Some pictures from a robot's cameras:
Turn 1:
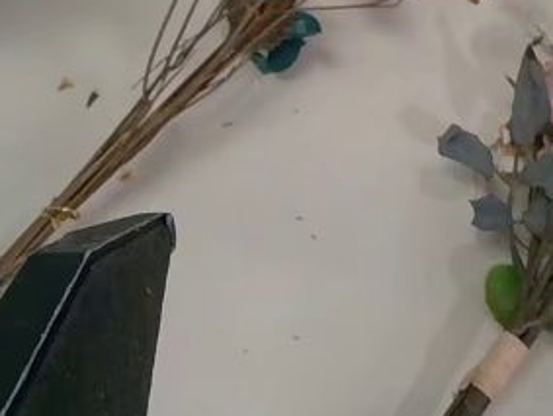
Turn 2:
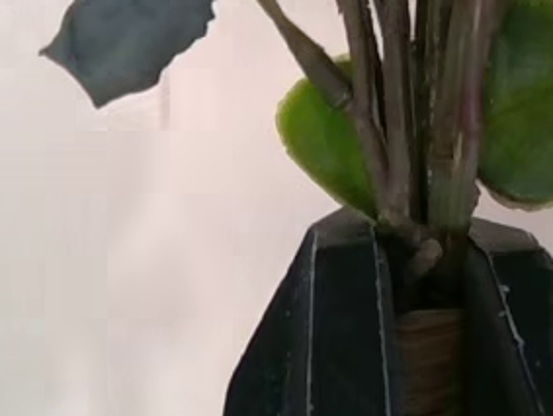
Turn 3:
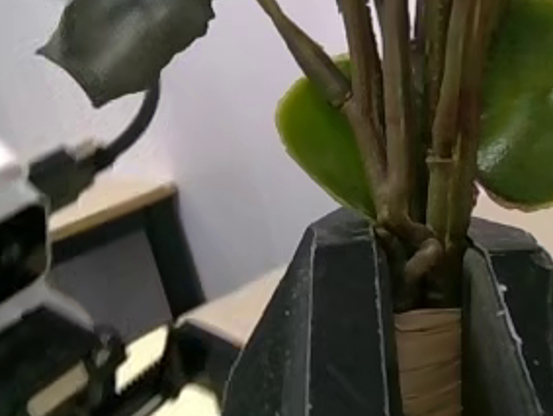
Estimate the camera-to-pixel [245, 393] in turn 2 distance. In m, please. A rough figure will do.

0.07 m

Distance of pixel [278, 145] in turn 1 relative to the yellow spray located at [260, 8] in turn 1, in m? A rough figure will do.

0.06 m

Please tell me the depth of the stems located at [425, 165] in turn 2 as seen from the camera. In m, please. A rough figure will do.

0.09 m

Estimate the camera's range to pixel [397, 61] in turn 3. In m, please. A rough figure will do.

0.09 m

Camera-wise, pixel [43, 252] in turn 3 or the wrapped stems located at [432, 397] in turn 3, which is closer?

The wrapped stems located at [432, 397] in turn 3

